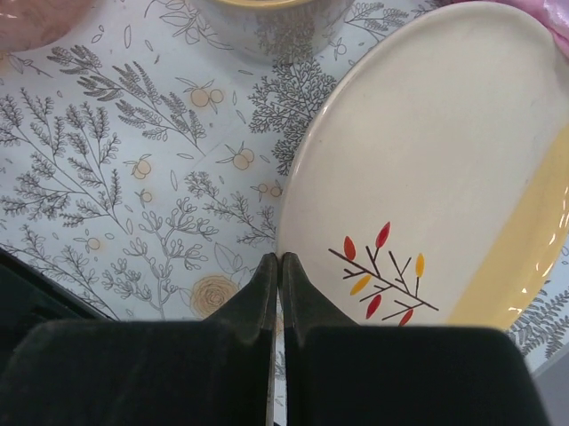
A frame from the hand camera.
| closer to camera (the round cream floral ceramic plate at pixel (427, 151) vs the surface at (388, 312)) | the round cream floral ceramic plate at pixel (427, 151) |
